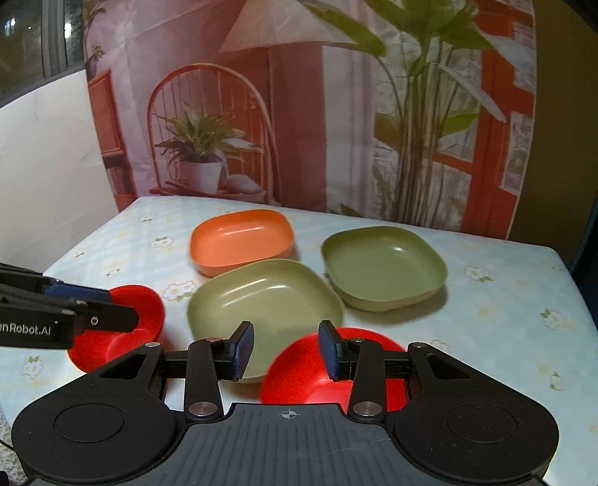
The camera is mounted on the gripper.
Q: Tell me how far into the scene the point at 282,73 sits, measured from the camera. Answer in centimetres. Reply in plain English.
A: The point at 282,73 has a depth from the camera of 45.4 centimetres.
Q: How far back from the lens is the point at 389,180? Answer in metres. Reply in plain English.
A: The camera is separated from the point at 389,180 by 0.493 metres.
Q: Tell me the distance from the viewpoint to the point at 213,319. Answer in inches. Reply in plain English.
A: Measured from the camera, the point at 213,319 is 11.8 inches away.
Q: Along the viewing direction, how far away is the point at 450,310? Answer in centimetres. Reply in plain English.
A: From the viewpoint of this photo, the point at 450,310 is 28.5 centimetres away.
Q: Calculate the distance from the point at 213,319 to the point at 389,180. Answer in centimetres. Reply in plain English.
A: The distance separating the point at 213,319 and the point at 389,180 is roughly 40.2 centimetres.
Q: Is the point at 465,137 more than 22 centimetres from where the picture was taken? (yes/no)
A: Yes.
